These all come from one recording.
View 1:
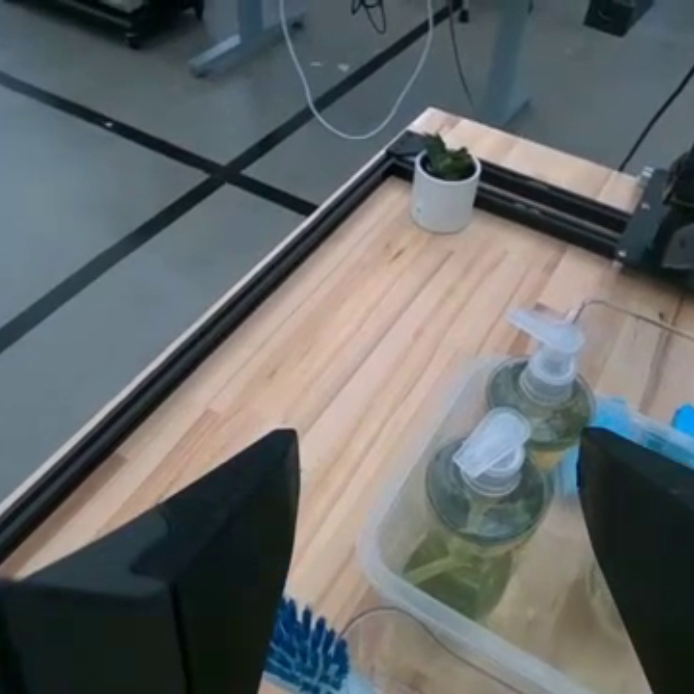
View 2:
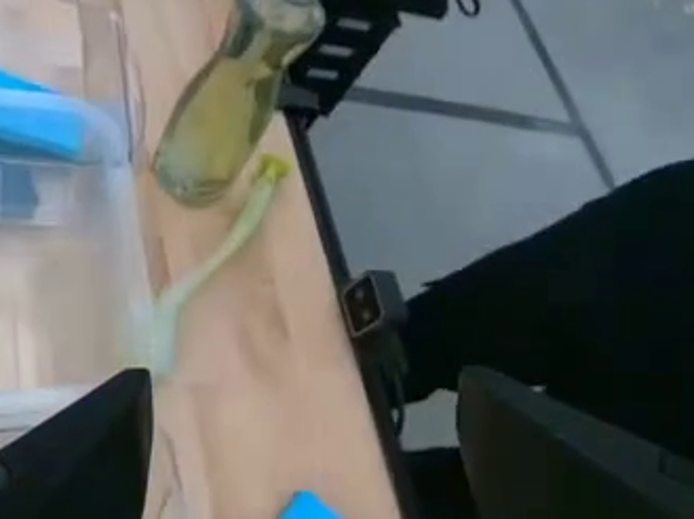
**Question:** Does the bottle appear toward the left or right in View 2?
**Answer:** left

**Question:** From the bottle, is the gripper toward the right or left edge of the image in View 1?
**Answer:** left

